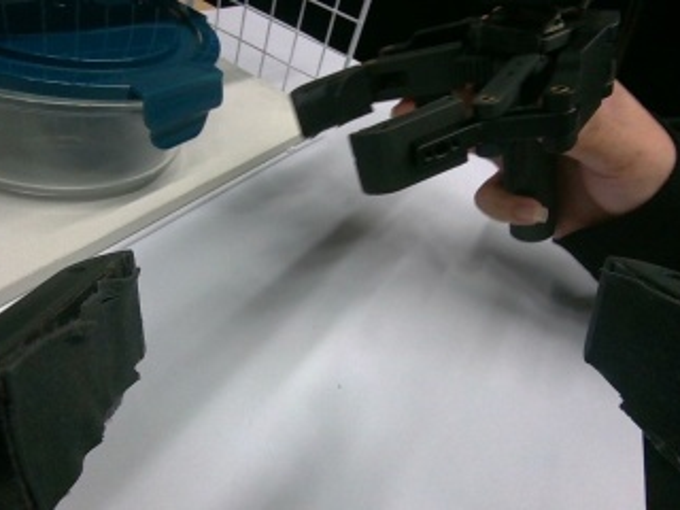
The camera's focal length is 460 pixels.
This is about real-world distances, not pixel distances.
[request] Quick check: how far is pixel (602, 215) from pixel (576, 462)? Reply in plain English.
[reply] Pixel (602, 215) and pixel (576, 462) sit about 132 millimetres from each other.
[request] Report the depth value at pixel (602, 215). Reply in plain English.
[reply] In this image, the depth of pixel (602, 215) is roughly 263 millimetres.
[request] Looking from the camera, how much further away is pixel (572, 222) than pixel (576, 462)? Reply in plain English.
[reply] How much farther pixel (572, 222) is than pixel (576, 462) from the camera: 51 millimetres.
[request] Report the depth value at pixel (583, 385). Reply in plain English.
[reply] The depth of pixel (583, 385) is 263 millimetres.
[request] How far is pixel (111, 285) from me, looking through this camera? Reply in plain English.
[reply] Pixel (111, 285) appears at a camera distance of 72 millimetres.
